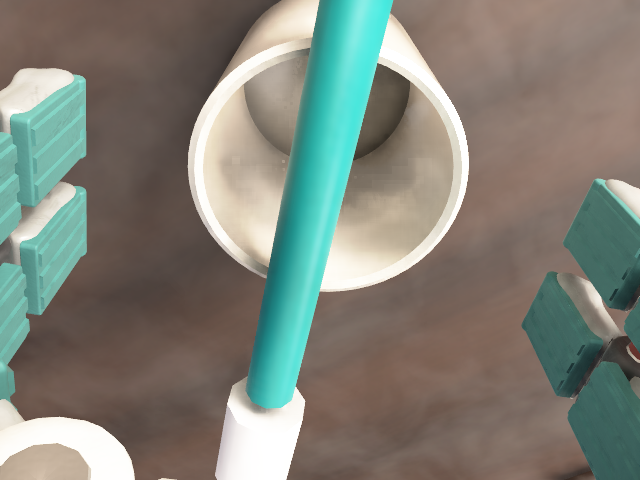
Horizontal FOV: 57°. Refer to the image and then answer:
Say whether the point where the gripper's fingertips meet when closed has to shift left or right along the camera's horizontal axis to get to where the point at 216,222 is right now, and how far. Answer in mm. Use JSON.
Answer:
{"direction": "left", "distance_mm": 32}

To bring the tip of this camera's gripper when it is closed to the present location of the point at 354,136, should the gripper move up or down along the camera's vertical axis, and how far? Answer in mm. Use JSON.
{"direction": "up", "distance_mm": 18}

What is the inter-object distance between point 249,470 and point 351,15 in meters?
0.144

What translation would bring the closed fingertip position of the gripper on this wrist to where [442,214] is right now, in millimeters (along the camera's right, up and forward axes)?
(32, 1, 17)

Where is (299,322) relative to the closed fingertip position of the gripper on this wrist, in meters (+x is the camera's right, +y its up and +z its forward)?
(-0.008, -0.030, 0.017)

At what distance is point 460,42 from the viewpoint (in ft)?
0.733

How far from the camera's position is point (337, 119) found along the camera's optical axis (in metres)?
0.133

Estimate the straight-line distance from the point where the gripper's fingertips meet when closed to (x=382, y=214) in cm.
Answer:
5.4

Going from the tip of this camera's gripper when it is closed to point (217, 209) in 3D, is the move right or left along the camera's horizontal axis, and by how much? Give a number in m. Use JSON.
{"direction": "left", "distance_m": 0.032}

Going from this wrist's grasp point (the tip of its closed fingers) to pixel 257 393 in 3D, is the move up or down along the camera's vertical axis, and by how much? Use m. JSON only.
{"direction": "down", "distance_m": 0.054}

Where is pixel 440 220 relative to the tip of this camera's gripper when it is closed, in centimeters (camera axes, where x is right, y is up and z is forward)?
(3.2, -0.1, 1.8)

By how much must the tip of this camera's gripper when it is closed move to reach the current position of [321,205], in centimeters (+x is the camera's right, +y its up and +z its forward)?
(-0.2, 0.2, -0.3)

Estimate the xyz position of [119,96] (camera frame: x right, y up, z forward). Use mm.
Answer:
(-80, 57, 235)

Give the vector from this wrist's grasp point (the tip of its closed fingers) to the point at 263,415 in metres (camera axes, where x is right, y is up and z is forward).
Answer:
(-0.021, -0.063, 0.039)

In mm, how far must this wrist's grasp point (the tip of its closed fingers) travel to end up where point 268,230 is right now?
47

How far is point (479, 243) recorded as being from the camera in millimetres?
271

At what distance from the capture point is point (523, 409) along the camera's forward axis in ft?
1.082

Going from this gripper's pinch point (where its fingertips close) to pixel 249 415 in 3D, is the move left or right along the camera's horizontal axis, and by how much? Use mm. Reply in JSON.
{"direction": "left", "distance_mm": 25}
